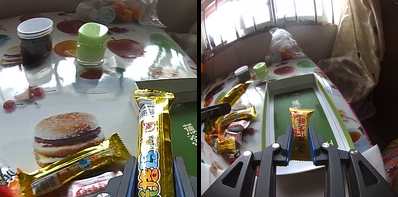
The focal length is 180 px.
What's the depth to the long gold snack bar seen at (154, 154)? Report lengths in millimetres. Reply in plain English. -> The scene depth at the long gold snack bar seen at (154, 154) is 105 millimetres.
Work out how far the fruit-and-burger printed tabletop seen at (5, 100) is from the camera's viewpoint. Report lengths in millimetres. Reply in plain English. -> Seen from the camera, the fruit-and-burger printed tabletop seen at (5, 100) lies at a depth of 262 millimetres.
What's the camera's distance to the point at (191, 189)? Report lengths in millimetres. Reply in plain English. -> The camera is separated from the point at (191, 189) by 71 millimetres.
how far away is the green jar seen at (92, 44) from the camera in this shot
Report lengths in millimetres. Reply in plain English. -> In this image, the depth of the green jar seen at (92, 44) is roughly 300 millimetres.
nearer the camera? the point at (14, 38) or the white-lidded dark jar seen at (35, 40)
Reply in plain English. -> Of the point at (14, 38) and the white-lidded dark jar seen at (35, 40), the camera is closer to the white-lidded dark jar seen at (35, 40).
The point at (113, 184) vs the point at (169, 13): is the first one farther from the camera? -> No.
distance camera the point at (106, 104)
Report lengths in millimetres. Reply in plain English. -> The camera sees the point at (106, 104) at a depth of 272 millimetres.
